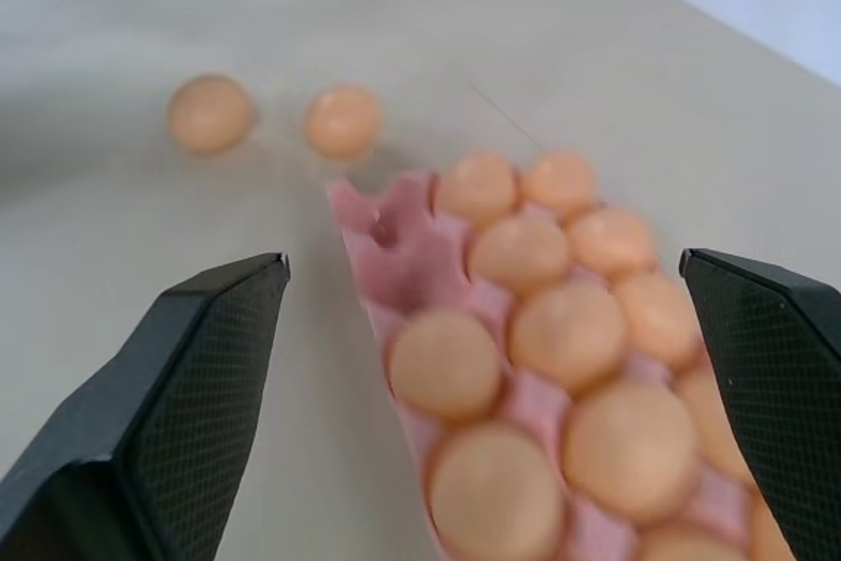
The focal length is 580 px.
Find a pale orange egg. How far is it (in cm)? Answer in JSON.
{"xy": [494, 488], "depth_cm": 16.4}
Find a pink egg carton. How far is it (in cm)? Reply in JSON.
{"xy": [406, 247], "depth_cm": 25.9}
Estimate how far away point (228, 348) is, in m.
0.076
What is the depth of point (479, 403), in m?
0.192
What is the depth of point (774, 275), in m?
0.081
